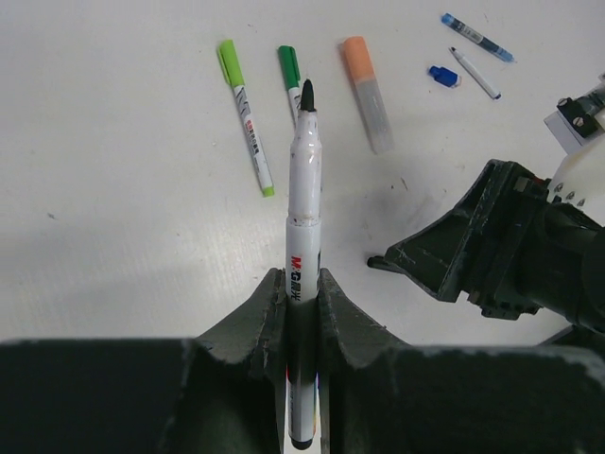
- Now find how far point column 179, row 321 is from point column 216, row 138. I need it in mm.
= 156
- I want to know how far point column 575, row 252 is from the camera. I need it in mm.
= 215
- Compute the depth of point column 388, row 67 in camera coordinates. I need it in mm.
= 400
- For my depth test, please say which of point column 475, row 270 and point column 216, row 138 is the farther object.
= point column 216, row 138
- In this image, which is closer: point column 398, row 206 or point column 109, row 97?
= point column 109, row 97
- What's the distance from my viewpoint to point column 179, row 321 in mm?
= 297
